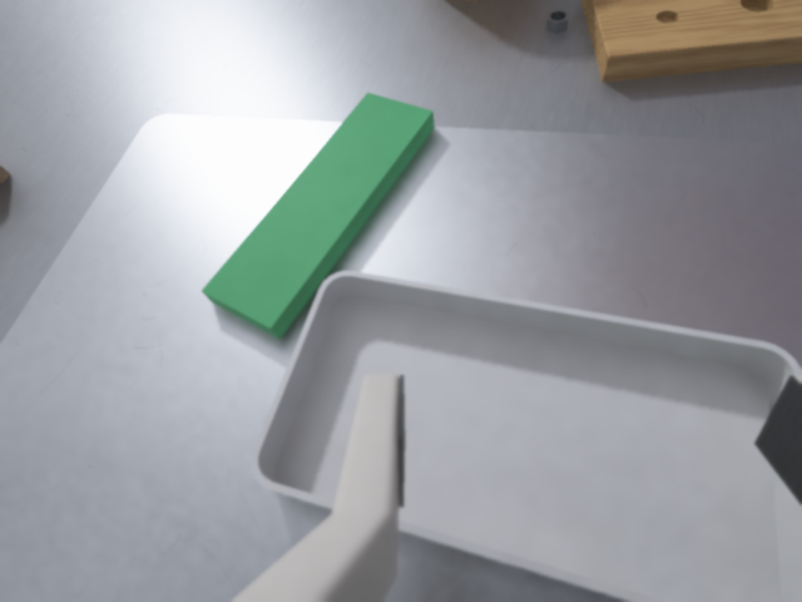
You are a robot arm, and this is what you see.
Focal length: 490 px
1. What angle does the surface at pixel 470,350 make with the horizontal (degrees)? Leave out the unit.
0
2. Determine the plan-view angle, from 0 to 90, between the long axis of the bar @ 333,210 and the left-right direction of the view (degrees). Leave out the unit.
59
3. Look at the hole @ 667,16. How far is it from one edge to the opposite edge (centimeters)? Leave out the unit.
0.9
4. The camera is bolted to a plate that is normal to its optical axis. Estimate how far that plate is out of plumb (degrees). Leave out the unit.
60
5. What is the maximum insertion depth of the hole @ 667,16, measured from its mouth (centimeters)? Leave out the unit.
0.3
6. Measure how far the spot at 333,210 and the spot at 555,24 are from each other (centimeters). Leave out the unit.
14.0
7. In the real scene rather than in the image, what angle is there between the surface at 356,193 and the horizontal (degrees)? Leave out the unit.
0
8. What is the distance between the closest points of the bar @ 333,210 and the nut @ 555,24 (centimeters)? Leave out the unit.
8.0
